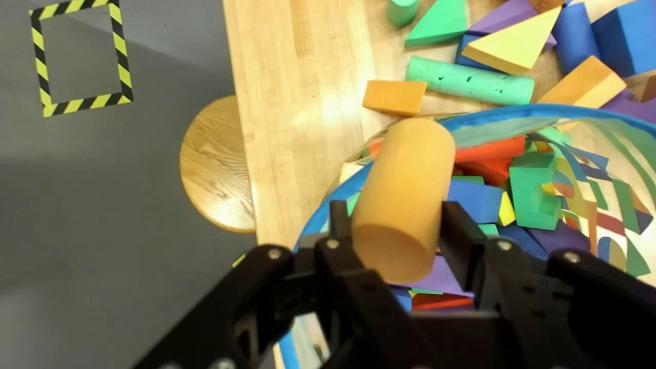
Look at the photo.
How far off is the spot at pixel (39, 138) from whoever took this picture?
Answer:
1.82 meters
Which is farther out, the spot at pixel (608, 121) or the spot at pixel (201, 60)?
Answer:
The spot at pixel (201, 60)
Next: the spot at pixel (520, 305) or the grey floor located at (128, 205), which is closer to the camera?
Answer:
The spot at pixel (520, 305)
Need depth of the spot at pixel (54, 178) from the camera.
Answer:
1.82 meters
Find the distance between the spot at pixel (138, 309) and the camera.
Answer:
1.78 meters
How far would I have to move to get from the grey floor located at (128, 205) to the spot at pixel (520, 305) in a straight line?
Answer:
1.94 meters
